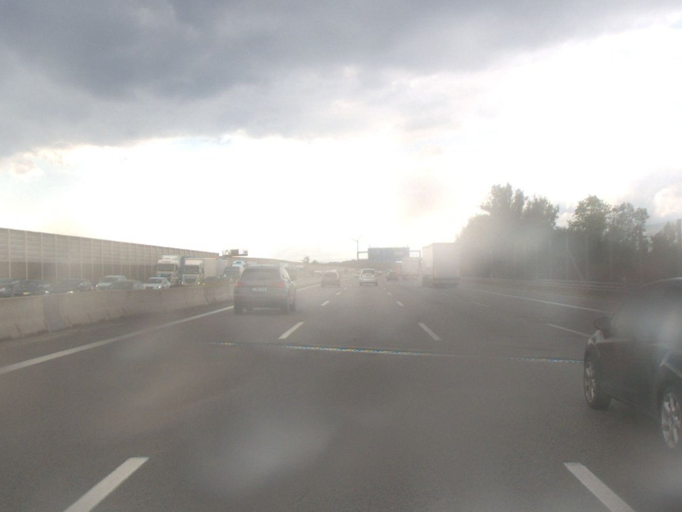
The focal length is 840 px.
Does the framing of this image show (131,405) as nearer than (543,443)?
No

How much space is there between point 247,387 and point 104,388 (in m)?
1.87

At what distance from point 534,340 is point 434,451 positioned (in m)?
12.0

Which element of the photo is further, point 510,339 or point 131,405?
point 510,339

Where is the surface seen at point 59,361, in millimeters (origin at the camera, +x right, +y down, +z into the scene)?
(-4751, 1698, 14482)

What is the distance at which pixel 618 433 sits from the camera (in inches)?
310

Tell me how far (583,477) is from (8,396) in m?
7.26

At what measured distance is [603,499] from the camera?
5.65 meters

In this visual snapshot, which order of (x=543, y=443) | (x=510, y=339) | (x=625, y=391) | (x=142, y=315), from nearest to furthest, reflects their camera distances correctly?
(x=543, y=443), (x=625, y=391), (x=510, y=339), (x=142, y=315)

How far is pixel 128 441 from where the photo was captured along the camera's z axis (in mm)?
7796

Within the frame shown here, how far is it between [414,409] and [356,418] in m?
0.88

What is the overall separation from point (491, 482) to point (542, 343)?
40.1 feet

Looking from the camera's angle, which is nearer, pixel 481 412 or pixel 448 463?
pixel 448 463

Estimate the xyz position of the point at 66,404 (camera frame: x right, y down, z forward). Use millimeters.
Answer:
(-3138, 1627, 9795)

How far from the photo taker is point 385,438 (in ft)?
25.6

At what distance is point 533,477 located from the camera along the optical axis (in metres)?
6.29

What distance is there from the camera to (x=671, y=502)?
5562 millimetres

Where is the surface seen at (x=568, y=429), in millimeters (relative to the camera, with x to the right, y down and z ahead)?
(2238, 1633, 8161)

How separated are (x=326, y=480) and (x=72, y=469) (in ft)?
6.56

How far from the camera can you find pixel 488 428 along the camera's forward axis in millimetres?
8250

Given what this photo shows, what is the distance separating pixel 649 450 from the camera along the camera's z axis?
715 centimetres

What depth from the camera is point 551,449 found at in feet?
23.8

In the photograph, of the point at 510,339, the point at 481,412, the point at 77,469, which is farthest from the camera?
the point at 510,339
